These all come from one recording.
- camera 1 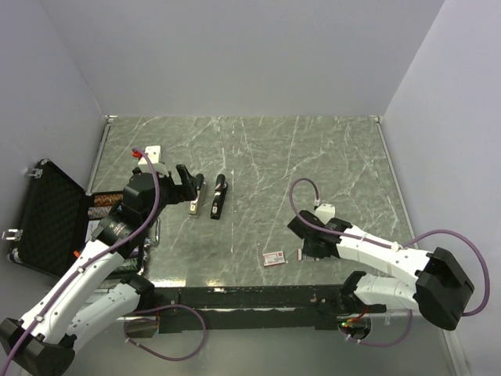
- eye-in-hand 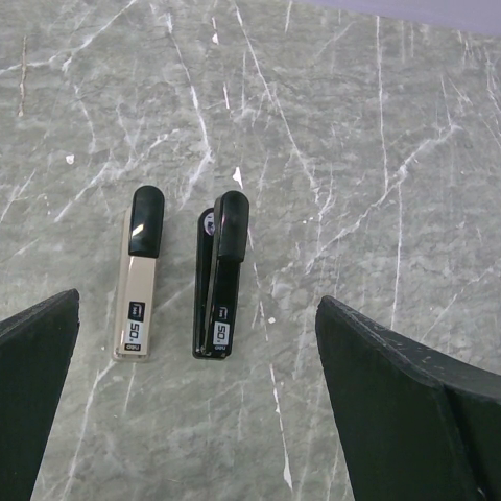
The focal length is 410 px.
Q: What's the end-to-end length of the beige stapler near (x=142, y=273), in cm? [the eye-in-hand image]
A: Around 14.5cm
